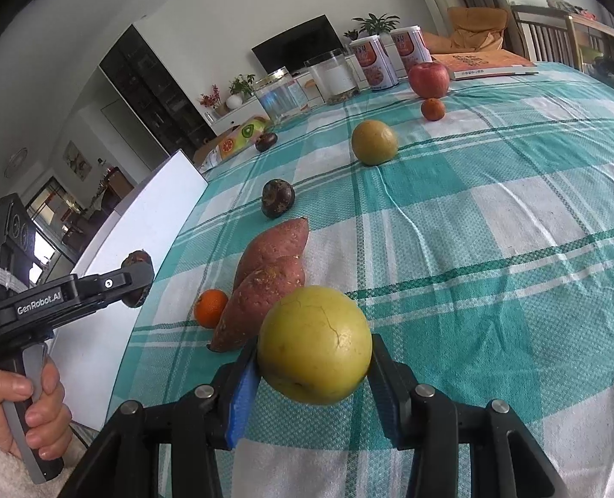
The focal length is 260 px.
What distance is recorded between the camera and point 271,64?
7.695 feet

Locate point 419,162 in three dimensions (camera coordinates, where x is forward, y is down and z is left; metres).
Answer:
(0.236, -0.088, -0.111)

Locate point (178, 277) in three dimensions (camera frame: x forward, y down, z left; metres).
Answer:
(0.310, 0.034, 0.167)

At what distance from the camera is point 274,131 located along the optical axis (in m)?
0.552

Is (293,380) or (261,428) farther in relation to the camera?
(261,428)

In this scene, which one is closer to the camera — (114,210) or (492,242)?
(492,242)

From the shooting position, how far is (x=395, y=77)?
0.437 meters

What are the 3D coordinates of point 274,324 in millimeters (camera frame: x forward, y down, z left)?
(93, 28, 12)

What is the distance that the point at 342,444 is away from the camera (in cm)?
10.6

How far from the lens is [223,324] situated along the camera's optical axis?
0.170m

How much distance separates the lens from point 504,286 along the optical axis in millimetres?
121

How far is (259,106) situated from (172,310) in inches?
114.05

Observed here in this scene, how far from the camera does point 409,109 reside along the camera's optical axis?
1.094 ft

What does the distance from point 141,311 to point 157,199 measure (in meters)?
0.179

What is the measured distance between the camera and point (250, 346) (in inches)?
3.94

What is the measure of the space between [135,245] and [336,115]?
1.322 feet

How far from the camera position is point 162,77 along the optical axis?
2.316m

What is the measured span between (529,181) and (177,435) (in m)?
0.267

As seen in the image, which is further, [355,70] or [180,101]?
[180,101]

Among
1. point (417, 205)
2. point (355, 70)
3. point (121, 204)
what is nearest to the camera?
point (417, 205)

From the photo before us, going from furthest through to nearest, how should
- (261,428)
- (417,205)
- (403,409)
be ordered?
1. (417,205)
2. (261,428)
3. (403,409)

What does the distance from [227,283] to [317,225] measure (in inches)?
4.05

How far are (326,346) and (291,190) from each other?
0.700ft
